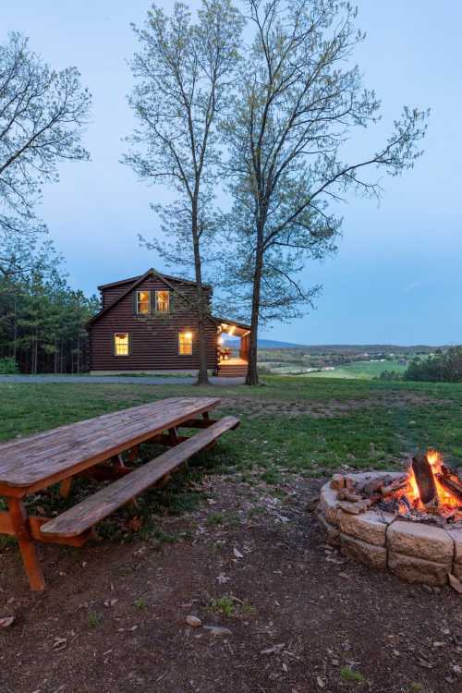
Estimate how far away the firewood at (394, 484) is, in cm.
331.1
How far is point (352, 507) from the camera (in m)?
3.024
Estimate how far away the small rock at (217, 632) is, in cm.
221.5
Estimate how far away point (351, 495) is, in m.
3.211
